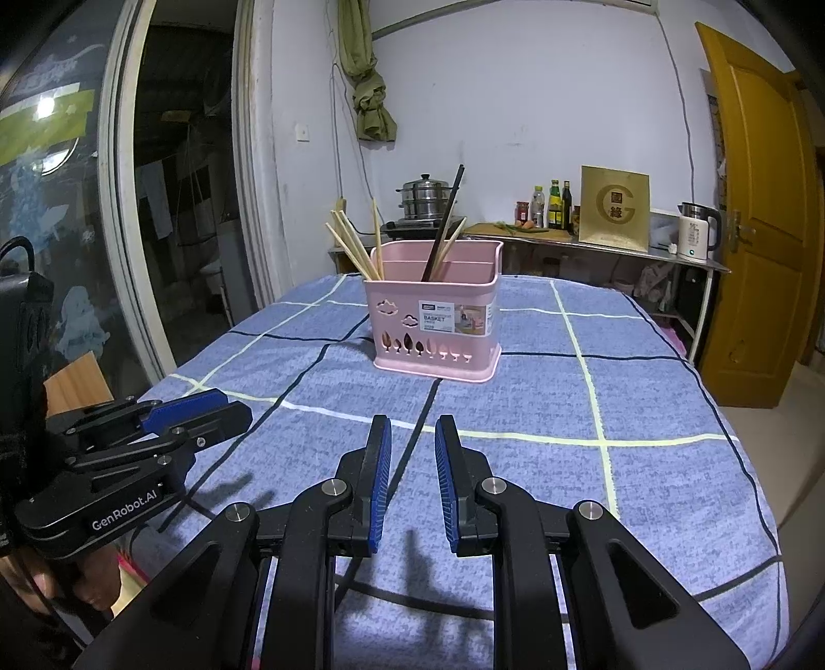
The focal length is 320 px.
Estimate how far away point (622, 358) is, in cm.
34.4
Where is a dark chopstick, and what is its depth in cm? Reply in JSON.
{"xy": [433, 252], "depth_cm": 32.7}
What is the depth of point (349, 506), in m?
0.074
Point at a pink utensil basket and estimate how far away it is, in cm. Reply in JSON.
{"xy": [433, 329], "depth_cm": 33.8}
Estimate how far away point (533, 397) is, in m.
0.303
